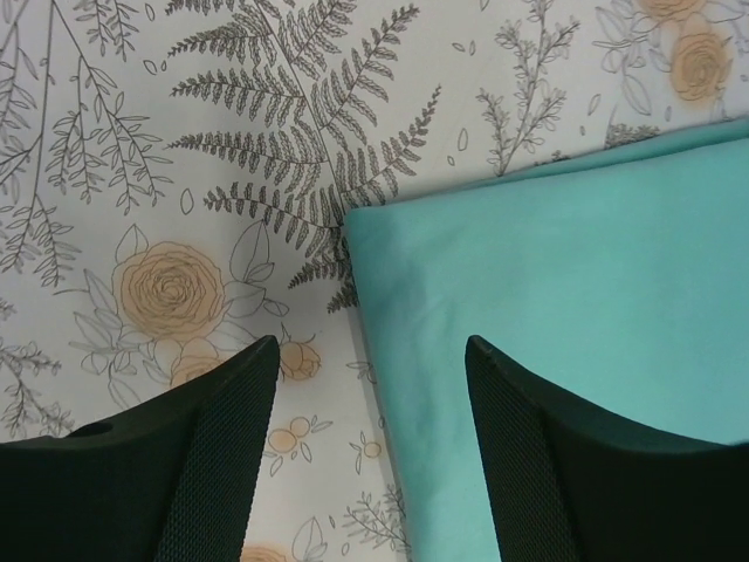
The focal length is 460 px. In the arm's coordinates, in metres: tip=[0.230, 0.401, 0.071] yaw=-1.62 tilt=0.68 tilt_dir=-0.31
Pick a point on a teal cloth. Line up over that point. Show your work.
Teal cloth: at (604, 274)
Where the gripper would land: (350, 309)
Offset right in the picture ~ 0.109 m
Offset up in the picture ~ 0.013 m
Picture right, in the arm's axes = (cos(yaw), sin(yaw)) = (cos(-1.62), sin(-1.62)) = (-0.049, -0.999)
Picture up, in the arm's axes = (-sin(yaw), cos(yaw)) = (0.999, -0.049)
Move = offset right * picture right + offset up * picture up = 0.109 * (-0.049, -0.999) + 0.013 * (0.999, -0.049) = (0.008, -0.110) m
Target = tip + move = (0.230, 0.401) + (0.008, -0.110) = (0.238, 0.291) m
Length of the move = sqrt(0.008**2 + (-0.110)**2) = 0.110 m
Lined up before the move (within 0.02 m)? 0.110 >= 0.02, so no
